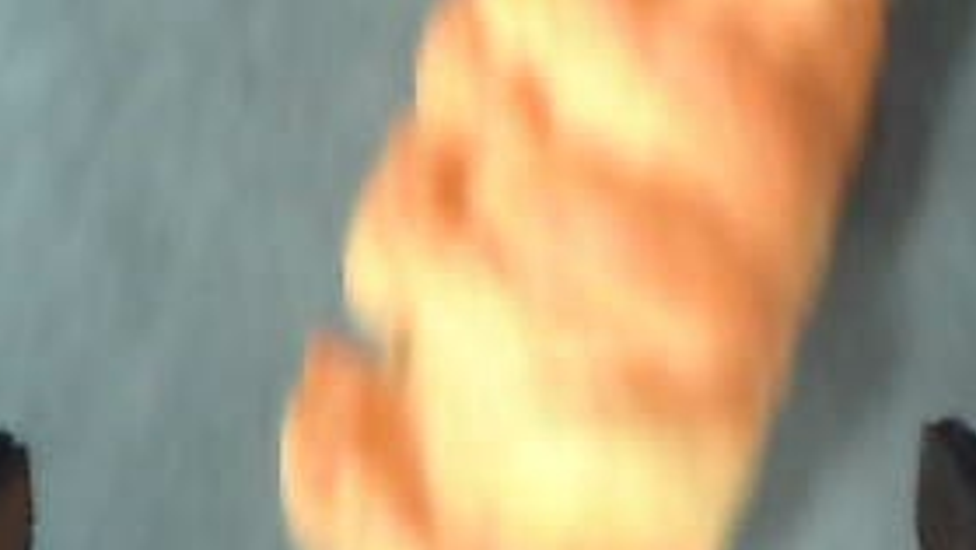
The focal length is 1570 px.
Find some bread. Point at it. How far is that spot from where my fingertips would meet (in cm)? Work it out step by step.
Where the fingertips would meet: at (484, 479), depth ≈ 12.3 cm
Bread: at (603, 215), depth ≈ 18.1 cm
Forward = object depth − fingertip depth = 18.1 − 12.3 = 5.8 cm
Right of the fingertips ≈ 1.4 cm
Down from the fingertips ≈ -1.6 cm
Straight-line distance = √(forward² + right² + down²) = √(5.8² + 1.4² + (-1.6)²) = 6.2 cm
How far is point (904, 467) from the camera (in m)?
0.21
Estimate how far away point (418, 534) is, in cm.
18.4
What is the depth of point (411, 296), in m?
0.19
